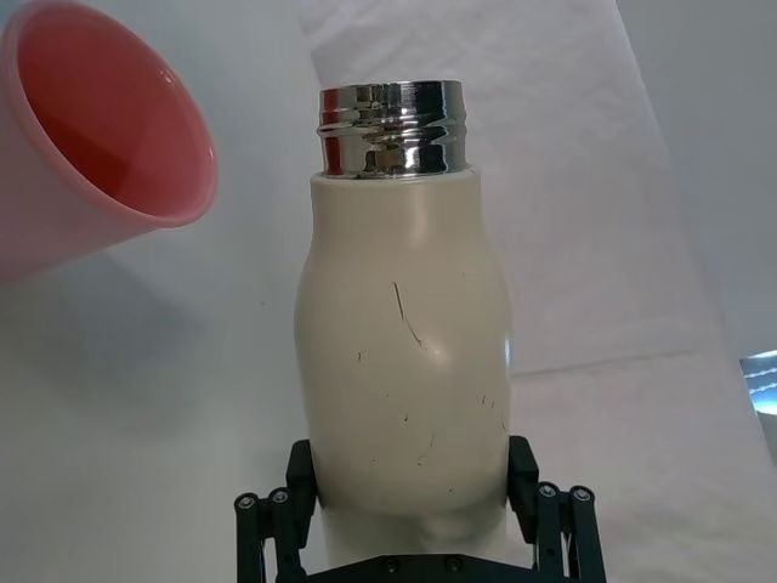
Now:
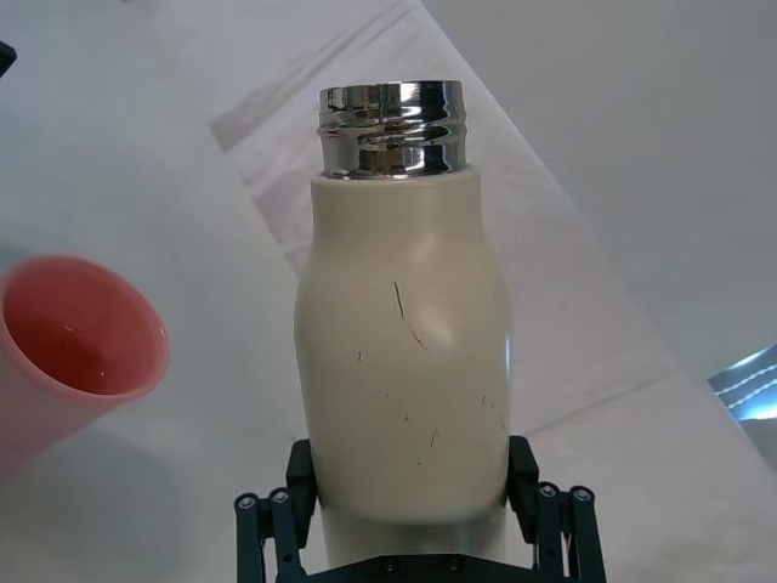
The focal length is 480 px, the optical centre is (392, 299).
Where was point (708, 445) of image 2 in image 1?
[719, 426]
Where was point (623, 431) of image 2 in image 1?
[637, 393]
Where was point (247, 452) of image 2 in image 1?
[263, 321]
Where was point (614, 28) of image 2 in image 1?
out of view
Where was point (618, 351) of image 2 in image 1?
[660, 312]
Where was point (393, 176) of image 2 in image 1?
moved
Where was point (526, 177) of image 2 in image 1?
[622, 98]
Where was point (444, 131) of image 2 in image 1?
on the gripper
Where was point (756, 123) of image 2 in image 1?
out of view
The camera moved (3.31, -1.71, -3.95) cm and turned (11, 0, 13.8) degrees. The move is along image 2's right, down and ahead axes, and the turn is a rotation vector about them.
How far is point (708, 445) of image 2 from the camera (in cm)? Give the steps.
Match in image 1: (719, 426)
Lens distortion: small
Corrected for the turn = (719, 426) rotated by (-11, 0, -13.8) degrees = (771, 441)
Disparity in x = 771 - 708 = 63 px
Pixels from centre = 771 - 392 = 379 px
Depth = (focal length * move right - pixels from centre * move ahead) / disparity = (480 * 3.31 - 379 * (-3.95)) / 63 = (1588.8 - (-1497.05)) / 63 = 3085.85 / 63 = 49.0 cm
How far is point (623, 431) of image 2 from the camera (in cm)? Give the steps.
Match in image 1: (637, 393)
Lens distortion: small
Corrected for the turn = (637, 393) rotated by (-11, 0, -13.8) degrees = (676, 427)
Disparity in x = 676 - 623 = 53 px
Pixels from centre = 676 - 392 = 284 px
Depth = (focal length * move right - pixels from centre * move ahead) / disparity = (480 * 3.31 - 284 * (-3.95)) / 53 = (1588.8 - (-1121.8)) / 53 = 2710.6 / 53 = 51.1 cm
